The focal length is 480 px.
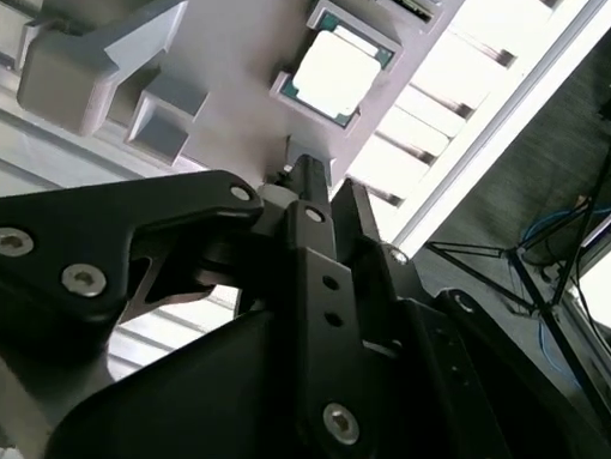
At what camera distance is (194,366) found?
69mm

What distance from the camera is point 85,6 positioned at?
278 mm

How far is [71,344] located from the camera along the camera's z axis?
0.219ft

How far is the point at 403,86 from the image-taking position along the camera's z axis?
0.992 feet

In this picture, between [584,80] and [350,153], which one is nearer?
[350,153]

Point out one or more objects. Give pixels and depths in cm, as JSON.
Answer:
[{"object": "cpu", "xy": [338, 71], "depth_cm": 28.2}, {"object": "gray holder", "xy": [235, 34], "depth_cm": 28.5}]

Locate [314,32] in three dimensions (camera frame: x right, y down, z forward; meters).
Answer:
(0.005, -0.118, 0.284)

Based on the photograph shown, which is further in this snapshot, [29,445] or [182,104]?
[182,104]

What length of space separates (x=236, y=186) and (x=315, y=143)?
0.713 feet

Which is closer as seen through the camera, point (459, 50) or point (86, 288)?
point (86, 288)

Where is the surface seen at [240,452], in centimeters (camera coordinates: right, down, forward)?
(-0.8, 2.9, 6.1)

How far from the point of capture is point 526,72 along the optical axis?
30.2cm

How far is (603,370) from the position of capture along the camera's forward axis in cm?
100.5

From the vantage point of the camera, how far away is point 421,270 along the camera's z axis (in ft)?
4.77

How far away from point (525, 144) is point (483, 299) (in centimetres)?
52.0

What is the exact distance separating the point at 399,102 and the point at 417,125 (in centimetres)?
2.1

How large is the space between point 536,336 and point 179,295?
170.8cm

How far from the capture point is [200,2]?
27.6cm
